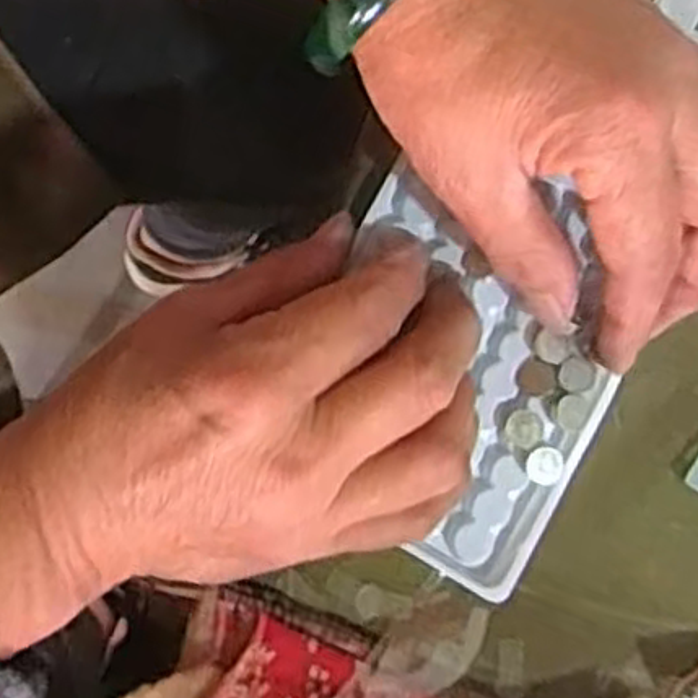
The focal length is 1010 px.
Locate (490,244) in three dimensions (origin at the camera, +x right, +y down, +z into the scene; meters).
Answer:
(0.040, -0.030, 0.294)

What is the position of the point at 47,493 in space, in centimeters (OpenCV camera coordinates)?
(-8.3, 4.0, 27.9)

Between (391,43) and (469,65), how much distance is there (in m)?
0.02

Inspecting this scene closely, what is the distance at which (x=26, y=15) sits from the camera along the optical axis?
0.44m

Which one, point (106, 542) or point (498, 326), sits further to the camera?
point (498, 326)

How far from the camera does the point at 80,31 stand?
44.3cm

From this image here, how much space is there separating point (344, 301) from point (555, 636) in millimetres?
126

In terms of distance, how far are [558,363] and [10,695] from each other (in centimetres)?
19.0

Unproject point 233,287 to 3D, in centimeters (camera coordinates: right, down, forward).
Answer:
(-3.4, -1.8, 29.7)

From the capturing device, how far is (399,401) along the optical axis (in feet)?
0.90

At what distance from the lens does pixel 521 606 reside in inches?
12.85

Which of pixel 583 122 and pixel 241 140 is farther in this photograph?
pixel 241 140

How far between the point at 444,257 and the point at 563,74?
0.08 meters

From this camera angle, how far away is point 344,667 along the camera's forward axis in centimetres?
30.9

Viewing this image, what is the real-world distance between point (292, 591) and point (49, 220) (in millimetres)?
211

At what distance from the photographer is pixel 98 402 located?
280 millimetres

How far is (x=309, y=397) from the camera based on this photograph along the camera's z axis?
0.883 ft

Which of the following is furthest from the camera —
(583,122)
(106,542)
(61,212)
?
(61,212)

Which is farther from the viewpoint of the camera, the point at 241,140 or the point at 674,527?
the point at 241,140

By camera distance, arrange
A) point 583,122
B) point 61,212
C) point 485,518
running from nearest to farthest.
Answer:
point 583,122 < point 485,518 < point 61,212

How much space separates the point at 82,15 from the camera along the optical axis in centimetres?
44.1

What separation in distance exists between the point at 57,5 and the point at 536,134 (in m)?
0.27

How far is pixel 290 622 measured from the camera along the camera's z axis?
31.1 cm
